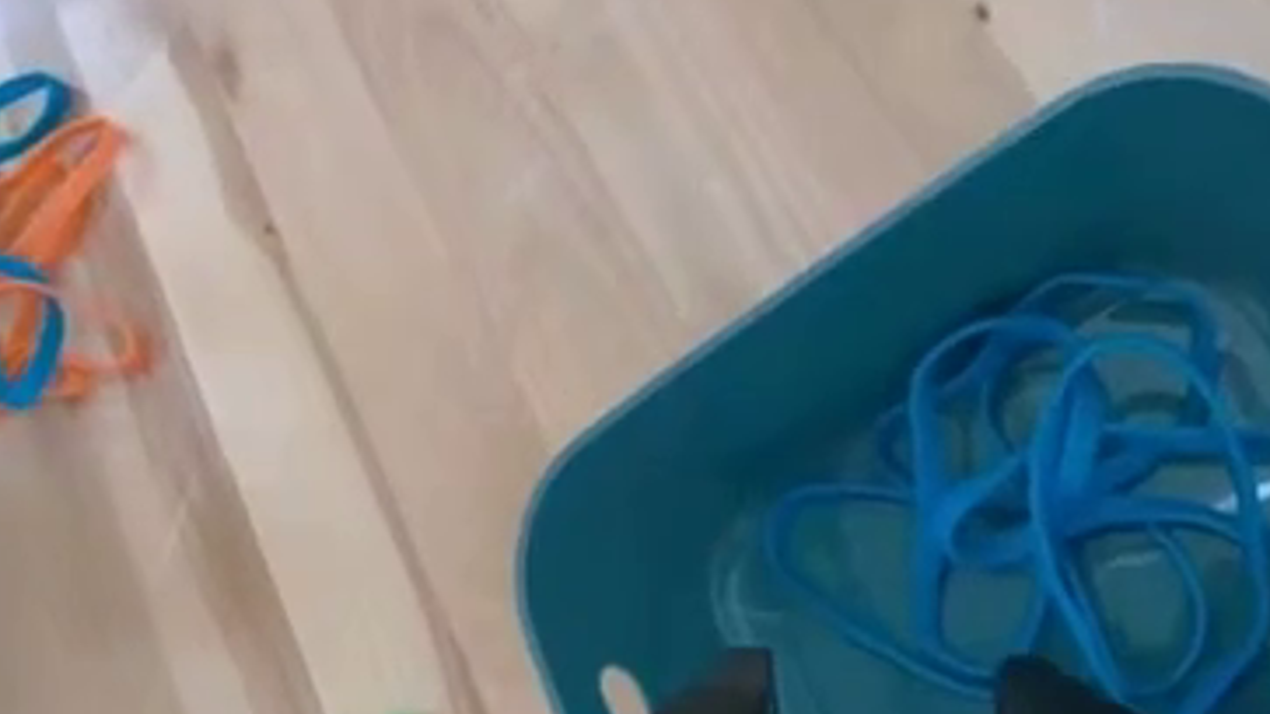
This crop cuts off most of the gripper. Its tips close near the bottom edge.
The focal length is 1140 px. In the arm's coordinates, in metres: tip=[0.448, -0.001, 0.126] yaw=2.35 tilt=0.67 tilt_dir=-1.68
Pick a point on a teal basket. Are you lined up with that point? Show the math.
Teal basket: at (1177, 176)
Going straight down, the gripper lands at: (1131, 677)
Error right in the picture ≈ 0.018 m
Error up in the picture ≈ 0.084 m
Picture right, in the arm's axes = (cos(yaw), sin(yaw)) = (cos(2.35), sin(2.35)) = (-0.703, 0.711)
Picture up, in the arm's axes = (-sin(yaw), cos(yaw)) = (-0.711, -0.703)
Move = error right × picture right + error up × picture up = 0.018 × (-0.703, 0.711) + 0.084 × (-0.711, -0.703) = (-0.072, -0.046) m
Target = tip + move = (0.448, -0.001) + (-0.072, -0.046) = (0.376, -0.047) m
Length of the move = √((-0.072)² + (-0.046)²) = 0.085 m
Lined up (within 0.02 m)? 0.085 ≥ 0.02, so no
